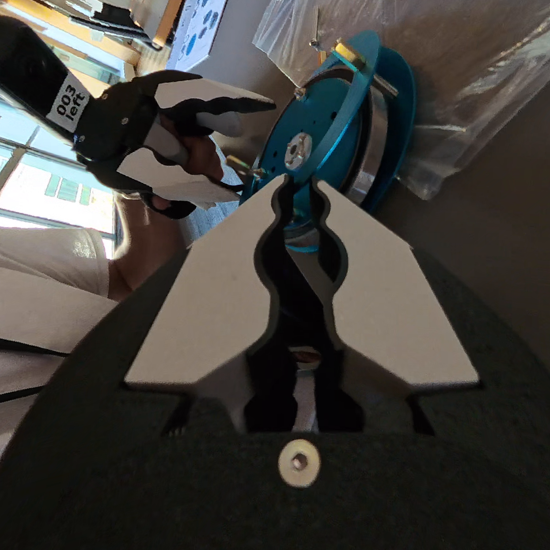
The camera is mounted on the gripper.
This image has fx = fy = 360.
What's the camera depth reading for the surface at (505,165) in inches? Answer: 4.4 in
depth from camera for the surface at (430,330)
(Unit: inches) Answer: 2.9 in
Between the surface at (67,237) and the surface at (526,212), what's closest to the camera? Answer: The surface at (526,212)
